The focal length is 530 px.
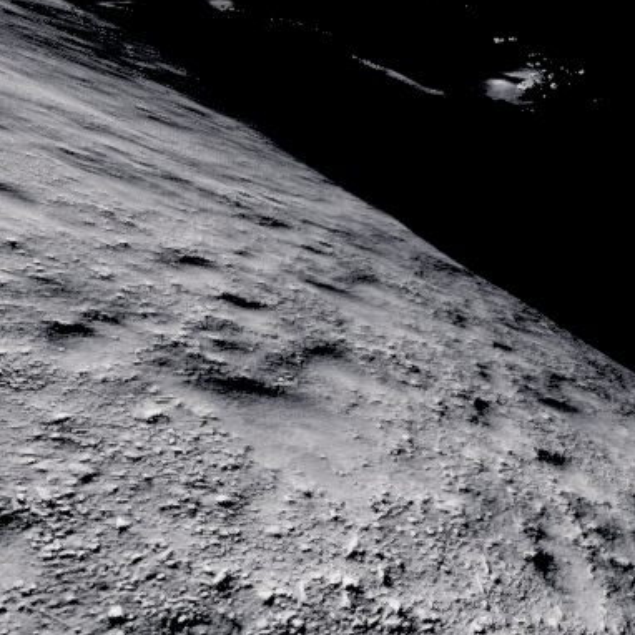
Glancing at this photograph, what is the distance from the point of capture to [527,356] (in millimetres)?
10259

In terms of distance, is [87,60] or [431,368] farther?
[87,60]

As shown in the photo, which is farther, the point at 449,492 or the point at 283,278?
the point at 283,278

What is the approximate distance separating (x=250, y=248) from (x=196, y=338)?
12.3ft

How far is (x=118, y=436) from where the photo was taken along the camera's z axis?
3.41m

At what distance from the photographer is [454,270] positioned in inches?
567

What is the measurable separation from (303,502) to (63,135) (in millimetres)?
8673

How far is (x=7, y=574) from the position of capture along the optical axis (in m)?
2.34

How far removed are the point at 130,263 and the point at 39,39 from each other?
13873 millimetres

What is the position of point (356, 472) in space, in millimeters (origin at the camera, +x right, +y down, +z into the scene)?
(320, 1218, 4128)

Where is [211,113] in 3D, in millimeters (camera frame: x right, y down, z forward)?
(-3327, -6562, 17608)

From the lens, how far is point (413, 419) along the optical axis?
17.9 feet

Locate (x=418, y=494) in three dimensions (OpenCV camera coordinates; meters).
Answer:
(0.82, 1.43, 4.21)

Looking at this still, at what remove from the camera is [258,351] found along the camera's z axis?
5333mm

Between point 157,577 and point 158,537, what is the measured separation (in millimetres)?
248

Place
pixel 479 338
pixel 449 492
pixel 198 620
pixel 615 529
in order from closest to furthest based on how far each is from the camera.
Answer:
pixel 198 620 < pixel 449 492 < pixel 615 529 < pixel 479 338

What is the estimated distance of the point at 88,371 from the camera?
388 cm

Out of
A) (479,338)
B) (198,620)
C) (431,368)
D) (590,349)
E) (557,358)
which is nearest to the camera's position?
(198,620)

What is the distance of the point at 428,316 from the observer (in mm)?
9653

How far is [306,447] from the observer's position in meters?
4.15

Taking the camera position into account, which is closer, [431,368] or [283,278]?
[431,368]

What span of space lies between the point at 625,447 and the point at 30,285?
8116mm

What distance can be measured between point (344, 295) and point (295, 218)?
13.0ft
